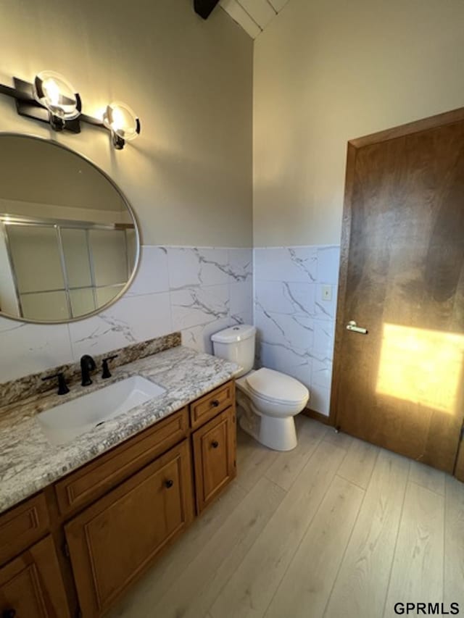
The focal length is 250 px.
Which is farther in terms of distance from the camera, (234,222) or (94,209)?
(234,222)

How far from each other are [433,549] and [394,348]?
1011mm

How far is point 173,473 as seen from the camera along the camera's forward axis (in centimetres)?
112

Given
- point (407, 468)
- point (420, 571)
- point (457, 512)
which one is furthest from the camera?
point (407, 468)

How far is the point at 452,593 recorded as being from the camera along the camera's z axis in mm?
1067

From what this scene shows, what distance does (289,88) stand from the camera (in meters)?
1.81

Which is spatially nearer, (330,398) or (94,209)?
(94,209)

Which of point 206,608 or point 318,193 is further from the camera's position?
point 318,193

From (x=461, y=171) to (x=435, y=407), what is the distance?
136cm

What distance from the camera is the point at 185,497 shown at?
1207mm

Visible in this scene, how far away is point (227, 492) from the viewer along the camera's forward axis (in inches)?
60.6

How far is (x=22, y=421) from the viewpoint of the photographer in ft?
3.13

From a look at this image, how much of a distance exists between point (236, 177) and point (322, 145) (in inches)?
25.3

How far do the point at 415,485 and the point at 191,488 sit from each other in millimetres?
1383

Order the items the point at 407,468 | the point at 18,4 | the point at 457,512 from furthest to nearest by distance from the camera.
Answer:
the point at 407,468
the point at 457,512
the point at 18,4

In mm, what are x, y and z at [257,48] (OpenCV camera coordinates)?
(196, -1984, 1924)

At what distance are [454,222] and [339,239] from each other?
23.4 inches

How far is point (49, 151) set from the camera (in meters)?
1.10

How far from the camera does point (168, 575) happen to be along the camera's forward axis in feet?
3.79

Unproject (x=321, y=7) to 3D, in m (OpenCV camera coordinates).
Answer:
(0.57, -1.91, 1.60)

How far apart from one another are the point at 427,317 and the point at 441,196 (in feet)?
2.22

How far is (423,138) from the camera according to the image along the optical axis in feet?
4.54

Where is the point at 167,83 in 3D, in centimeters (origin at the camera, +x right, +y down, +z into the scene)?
(-38, -131, 147)
